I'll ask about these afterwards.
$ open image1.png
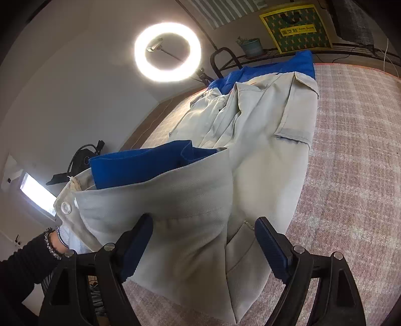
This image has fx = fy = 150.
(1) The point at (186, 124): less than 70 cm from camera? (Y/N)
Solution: Y.
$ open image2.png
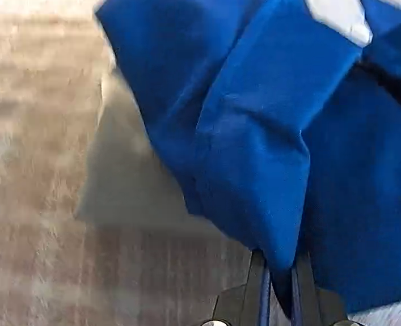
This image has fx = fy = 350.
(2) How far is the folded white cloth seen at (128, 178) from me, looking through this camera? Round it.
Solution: About 19 cm.
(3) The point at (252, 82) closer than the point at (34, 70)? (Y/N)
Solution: Y.
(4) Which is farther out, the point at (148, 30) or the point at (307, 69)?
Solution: The point at (148, 30).
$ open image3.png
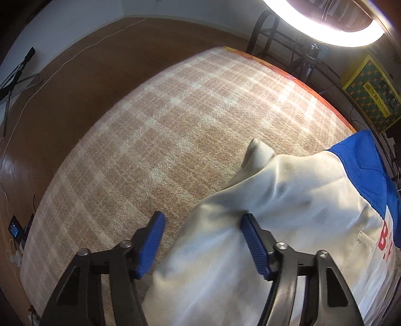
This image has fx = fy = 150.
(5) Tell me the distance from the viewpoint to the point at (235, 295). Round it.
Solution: About 10 cm.
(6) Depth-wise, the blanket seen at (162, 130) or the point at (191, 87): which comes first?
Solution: The blanket seen at (162, 130).
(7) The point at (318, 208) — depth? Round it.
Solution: About 11 cm.
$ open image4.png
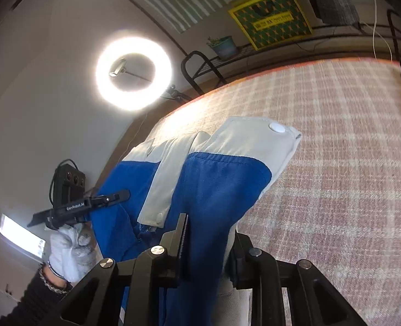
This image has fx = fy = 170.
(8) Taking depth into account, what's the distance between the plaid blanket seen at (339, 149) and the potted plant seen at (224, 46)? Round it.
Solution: About 93 cm.
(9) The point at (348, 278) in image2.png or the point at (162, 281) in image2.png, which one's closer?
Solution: The point at (348, 278) in image2.png.
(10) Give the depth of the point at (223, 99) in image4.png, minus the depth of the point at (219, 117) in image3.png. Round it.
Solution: 25 cm.
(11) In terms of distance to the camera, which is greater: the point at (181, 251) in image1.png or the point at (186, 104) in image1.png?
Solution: The point at (186, 104) in image1.png.
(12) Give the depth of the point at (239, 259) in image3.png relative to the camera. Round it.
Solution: About 11 cm.
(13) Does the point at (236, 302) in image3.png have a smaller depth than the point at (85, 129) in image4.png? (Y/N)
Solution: Y.
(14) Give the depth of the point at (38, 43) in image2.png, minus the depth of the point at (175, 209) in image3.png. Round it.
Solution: 13 cm.
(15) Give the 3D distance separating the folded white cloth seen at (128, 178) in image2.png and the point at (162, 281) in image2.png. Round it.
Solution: About 6 cm.
